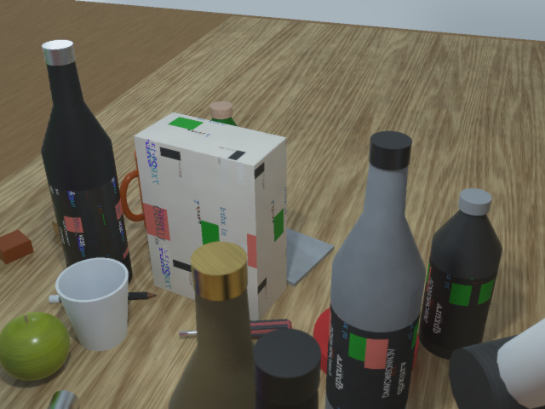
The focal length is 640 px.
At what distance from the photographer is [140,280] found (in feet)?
2.634

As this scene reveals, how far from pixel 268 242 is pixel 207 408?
1.145 feet

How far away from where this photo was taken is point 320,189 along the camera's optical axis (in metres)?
0.991

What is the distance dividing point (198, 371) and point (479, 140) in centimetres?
89.9

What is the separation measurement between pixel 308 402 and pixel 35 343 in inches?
17.06

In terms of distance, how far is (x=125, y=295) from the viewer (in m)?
0.682

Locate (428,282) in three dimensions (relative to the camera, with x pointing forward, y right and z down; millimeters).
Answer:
(662, 164, 82)

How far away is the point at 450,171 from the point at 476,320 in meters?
0.428

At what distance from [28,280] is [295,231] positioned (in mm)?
352

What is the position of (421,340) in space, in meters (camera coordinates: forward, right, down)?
(0.700, 0.165, 0.150)

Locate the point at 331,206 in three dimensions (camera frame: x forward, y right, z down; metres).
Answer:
(0.948, 0.089, 0.003)

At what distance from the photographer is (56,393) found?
2.025 feet

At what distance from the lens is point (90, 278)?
0.715 meters

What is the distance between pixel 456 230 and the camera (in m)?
0.619

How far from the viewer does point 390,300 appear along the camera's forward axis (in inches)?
19.17

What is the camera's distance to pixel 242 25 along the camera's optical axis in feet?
5.737

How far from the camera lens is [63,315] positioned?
0.749m
